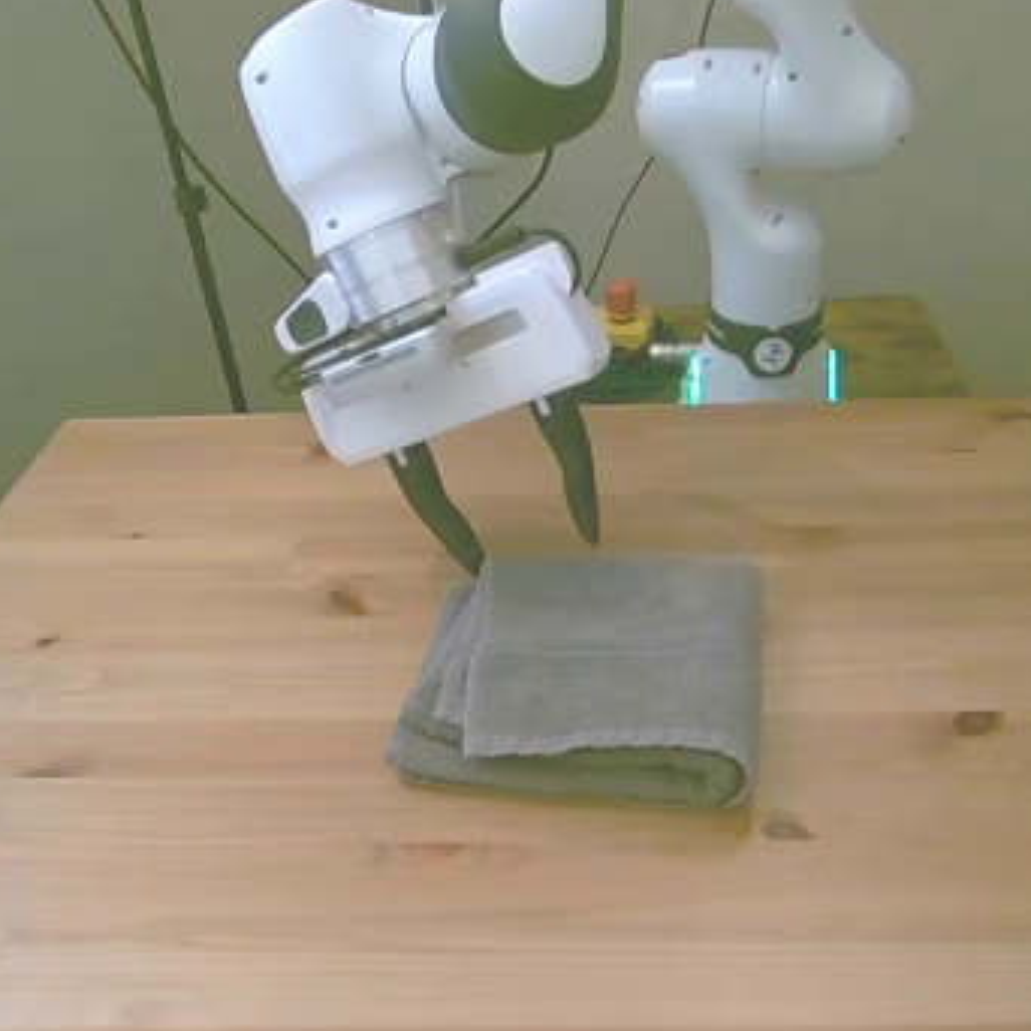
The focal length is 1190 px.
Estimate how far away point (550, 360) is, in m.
0.68
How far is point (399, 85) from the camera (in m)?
0.69
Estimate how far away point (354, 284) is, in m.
0.68
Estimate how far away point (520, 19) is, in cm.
60.6
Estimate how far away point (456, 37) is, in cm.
61.3
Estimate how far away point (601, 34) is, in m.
0.63
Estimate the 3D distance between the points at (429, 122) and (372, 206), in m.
0.06
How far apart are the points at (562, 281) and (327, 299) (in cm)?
13.9
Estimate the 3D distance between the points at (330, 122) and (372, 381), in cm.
15.8
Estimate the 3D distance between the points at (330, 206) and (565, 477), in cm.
20.7
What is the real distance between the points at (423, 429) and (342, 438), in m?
0.06
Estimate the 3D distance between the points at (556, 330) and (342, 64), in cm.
18.5
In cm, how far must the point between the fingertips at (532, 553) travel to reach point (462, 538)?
4.7
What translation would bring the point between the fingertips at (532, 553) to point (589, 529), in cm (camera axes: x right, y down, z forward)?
3.7, -1.6, -2.9
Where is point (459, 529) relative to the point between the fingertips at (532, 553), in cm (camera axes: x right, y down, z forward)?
-4.7, -1.5, 0.7
